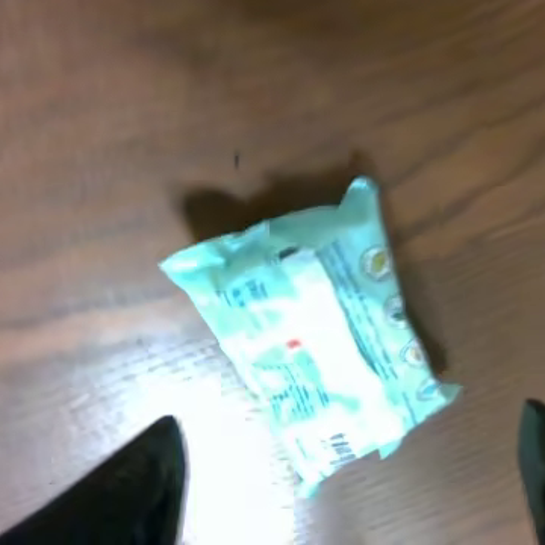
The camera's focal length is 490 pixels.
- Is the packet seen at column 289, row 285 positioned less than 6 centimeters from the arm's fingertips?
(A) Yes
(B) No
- B
